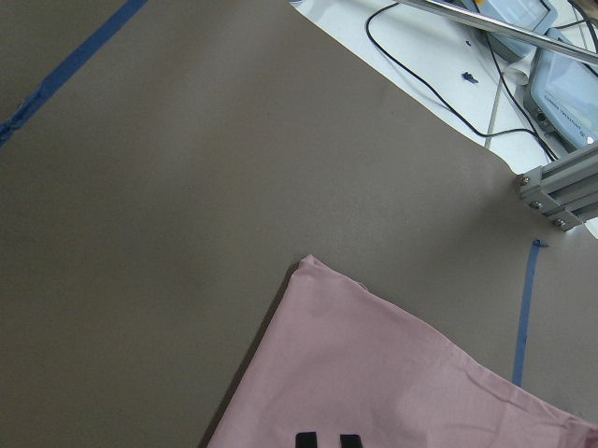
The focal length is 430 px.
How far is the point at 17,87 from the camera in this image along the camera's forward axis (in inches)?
10.12

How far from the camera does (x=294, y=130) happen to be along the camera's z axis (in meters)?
0.337

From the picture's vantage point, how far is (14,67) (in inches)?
10.24

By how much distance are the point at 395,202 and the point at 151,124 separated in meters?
0.196

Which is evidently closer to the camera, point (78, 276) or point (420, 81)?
point (78, 276)

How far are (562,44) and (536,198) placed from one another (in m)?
0.407

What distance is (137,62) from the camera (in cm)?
29.8

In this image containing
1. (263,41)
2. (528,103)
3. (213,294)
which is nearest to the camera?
(213,294)

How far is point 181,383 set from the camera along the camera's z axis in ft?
0.792

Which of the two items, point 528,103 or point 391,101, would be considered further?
point 528,103

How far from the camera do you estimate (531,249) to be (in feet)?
1.347

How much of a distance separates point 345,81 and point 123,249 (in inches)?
9.30

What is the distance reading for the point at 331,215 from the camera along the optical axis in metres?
0.325

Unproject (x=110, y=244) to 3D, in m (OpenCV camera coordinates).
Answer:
(-0.109, 0.010, 0.250)

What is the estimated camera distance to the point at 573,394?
371 millimetres

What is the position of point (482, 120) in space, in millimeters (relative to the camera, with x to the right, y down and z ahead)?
(266, -154, 630)

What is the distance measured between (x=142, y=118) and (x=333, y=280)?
0.553 ft

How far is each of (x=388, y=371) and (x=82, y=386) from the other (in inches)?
7.47

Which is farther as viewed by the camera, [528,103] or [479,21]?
[528,103]

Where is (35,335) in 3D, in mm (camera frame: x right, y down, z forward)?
(-134, 55, 219)

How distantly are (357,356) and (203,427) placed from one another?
109 mm

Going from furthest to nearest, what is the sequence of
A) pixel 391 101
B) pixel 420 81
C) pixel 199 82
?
pixel 420 81, pixel 391 101, pixel 199 82

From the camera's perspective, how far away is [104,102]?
0.910 ft
